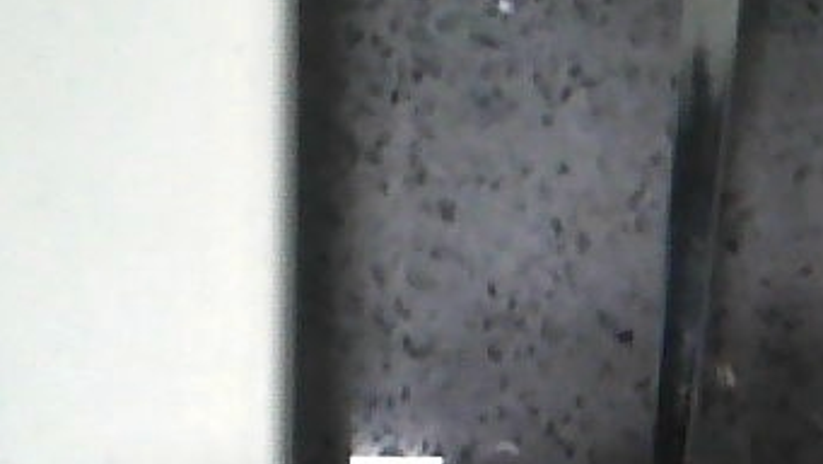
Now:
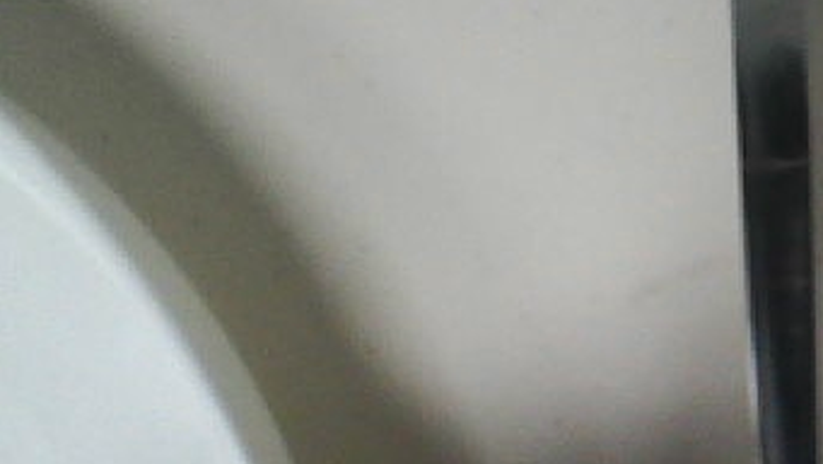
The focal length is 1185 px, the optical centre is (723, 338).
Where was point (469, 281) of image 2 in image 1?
out of view
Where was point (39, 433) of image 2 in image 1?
out of view
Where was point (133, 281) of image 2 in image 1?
out of view
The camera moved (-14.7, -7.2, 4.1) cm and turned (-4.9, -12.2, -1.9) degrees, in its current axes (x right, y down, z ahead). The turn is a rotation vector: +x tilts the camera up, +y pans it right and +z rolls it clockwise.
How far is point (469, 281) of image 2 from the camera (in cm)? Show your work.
Same point in image 1: out of view, so can't triangulate
Depth by eye: about 13.1 cm
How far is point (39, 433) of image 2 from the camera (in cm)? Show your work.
Same point in image 1: out of view, so can't triangulate
Depth by eye: about 13.9 cm
